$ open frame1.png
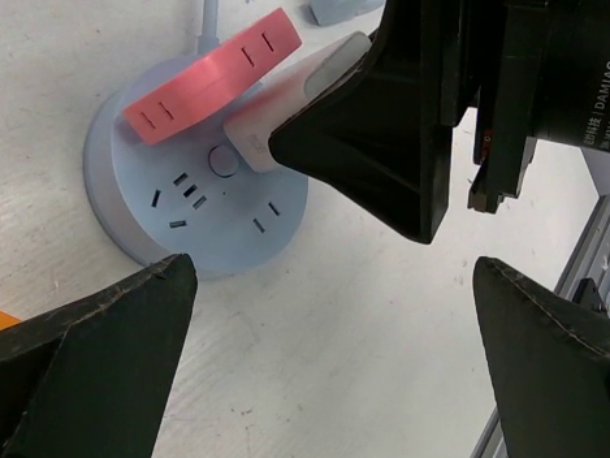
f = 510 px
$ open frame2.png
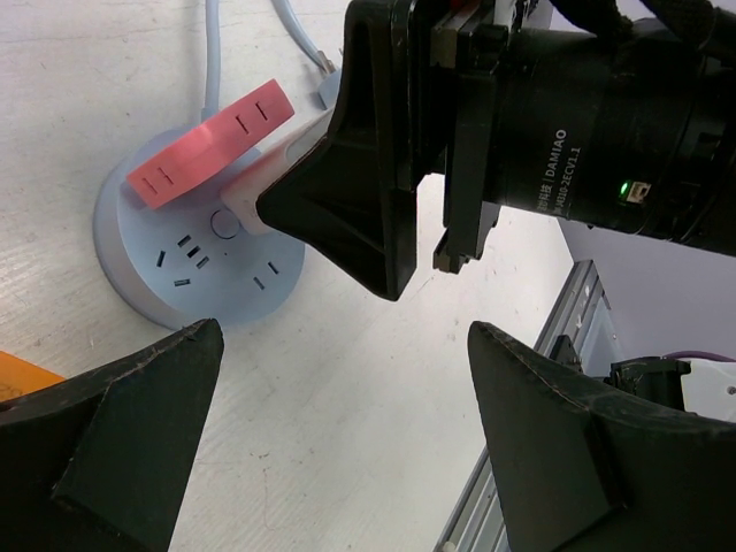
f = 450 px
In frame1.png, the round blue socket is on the left.
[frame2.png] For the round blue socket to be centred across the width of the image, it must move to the right.
